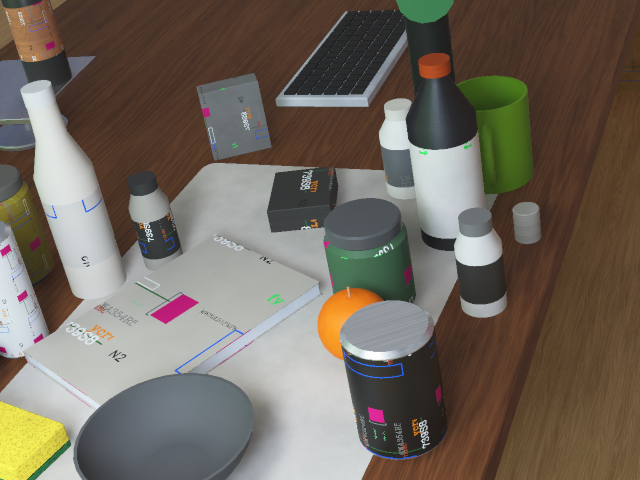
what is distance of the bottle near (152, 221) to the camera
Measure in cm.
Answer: 117.2 centimeters
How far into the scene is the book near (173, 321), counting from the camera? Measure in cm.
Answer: 109.3 centimeters
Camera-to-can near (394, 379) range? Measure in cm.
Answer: 85.1 centimeters
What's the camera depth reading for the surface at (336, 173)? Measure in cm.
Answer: 132.4 centimeters
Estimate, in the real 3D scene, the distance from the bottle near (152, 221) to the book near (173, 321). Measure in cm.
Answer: 13.0 centimeters
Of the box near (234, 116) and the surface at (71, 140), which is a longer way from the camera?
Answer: the box near (234, 116)
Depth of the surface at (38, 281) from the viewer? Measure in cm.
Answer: 121.7 centimeters
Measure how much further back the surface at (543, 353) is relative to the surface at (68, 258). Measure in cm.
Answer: 77.4 centimeters
